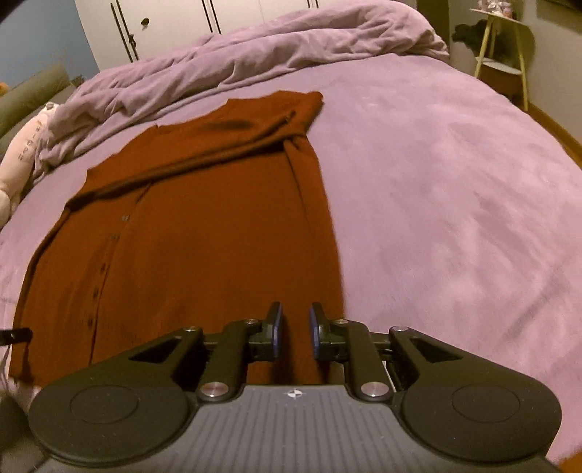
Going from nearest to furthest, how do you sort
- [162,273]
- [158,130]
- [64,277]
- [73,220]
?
[162,273] < [64,277] < [73,220] < [158,130]

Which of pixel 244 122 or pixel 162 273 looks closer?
pixel 162 273

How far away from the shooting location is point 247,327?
9.4 cm

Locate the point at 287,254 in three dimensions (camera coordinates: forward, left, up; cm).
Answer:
(19.6, 0.5, -0.6)

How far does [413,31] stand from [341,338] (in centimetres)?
82.9

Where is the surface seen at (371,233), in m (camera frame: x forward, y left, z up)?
(0.197, -0.057, 0.010)

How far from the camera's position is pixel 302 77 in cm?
52.4

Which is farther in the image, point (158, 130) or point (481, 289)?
point (158, 130)

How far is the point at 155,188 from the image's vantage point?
1.002ft

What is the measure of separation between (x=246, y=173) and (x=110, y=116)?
702 millimetres

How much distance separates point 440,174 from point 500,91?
224.6cm

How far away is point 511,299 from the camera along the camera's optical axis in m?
0.140

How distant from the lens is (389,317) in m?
0.158

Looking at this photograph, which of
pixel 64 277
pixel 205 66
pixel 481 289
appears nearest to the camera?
pixel 481 289

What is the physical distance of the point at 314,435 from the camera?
4.3 cm

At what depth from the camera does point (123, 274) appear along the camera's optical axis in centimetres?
21.5

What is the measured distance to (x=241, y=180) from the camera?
0.272 meters

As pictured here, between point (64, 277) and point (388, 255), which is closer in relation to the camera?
point (388, 255)

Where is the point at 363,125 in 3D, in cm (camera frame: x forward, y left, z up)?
(31.9, -8.8, 15.6)

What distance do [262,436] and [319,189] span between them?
0.209 metres

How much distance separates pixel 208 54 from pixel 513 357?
839mm

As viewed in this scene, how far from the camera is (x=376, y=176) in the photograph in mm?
238

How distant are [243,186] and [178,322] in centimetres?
14.5
